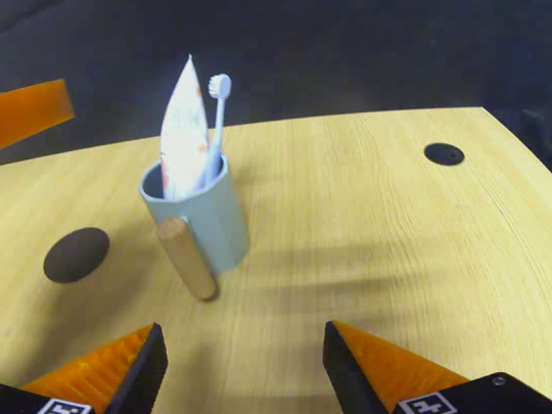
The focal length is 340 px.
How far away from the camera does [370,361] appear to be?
0.11 meters

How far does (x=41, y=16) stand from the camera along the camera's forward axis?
302 mm

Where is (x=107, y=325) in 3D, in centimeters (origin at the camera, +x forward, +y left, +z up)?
(24.2, 14.2, -12.0)

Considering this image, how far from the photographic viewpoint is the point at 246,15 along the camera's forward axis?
342 mm

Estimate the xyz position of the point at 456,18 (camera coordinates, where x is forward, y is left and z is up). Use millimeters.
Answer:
(319, -253, 275)

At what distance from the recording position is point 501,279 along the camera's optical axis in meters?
0.22

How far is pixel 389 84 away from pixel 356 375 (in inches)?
16.97

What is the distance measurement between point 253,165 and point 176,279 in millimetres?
191

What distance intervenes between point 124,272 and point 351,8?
0.43 metres

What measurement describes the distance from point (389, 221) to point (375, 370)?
0.681 feet

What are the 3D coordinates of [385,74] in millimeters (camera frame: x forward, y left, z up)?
(405, -158, 205)

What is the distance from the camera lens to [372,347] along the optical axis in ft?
0.41

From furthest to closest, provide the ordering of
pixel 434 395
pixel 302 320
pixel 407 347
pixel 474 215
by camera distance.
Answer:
pixel 474 215 > pixel 302 320 > pixel 407 347 > pixel 434 395

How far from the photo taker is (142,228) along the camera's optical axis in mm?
339

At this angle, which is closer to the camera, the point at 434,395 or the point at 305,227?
the point at 434,395

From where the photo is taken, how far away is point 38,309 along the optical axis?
257 mm

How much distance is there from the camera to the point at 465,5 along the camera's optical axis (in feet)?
0.98

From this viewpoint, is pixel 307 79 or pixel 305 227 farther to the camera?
pixel 307 79

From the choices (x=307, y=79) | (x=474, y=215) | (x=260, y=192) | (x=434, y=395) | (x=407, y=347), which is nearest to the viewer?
(x=434, y=395)

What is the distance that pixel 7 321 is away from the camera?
24.2 cm

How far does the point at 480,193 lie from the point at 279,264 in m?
0.23

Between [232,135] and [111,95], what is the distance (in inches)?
8.16

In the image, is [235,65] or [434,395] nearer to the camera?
[434,395]
